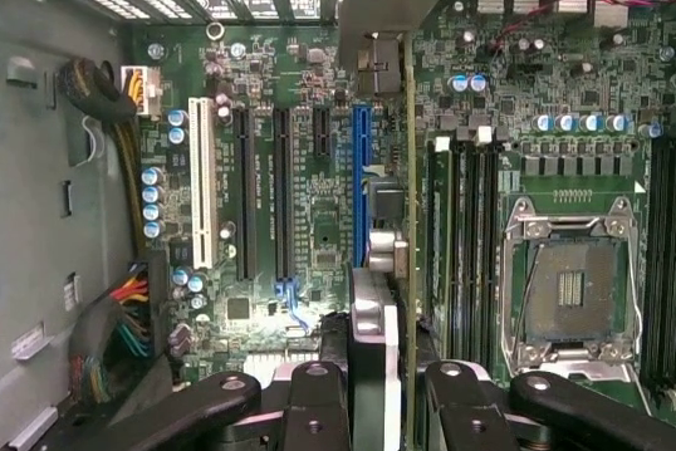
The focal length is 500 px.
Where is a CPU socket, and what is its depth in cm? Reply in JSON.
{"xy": [568, 290], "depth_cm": 26.9}
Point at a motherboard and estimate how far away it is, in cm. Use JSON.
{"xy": [568, 157], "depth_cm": 26.3}
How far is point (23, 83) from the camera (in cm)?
17.0
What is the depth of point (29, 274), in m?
0.172
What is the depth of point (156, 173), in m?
0.247
